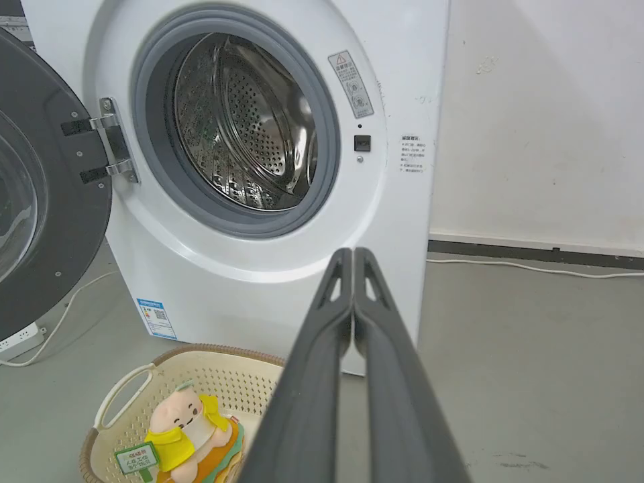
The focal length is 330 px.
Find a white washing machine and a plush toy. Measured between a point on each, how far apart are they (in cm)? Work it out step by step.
White washing machine: at (235, 126), depth ≈ 77.6 cm
Plush toy: at (196, 438), depth ≈ 46.2 cm
Difference across the image ≈ 55.2 cm
Depth difference = 77.6 - 46.2 = 31.4 cm
Distance = sqrt(difference across the image^2 + depth difference^2) = sqrt(55.2^2 + 31.4^2) = 63.5 cm
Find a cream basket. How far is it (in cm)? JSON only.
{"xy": [231, 373], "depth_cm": 57.6}
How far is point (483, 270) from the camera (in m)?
0.98
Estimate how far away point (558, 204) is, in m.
0.90
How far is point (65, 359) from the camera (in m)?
0.74
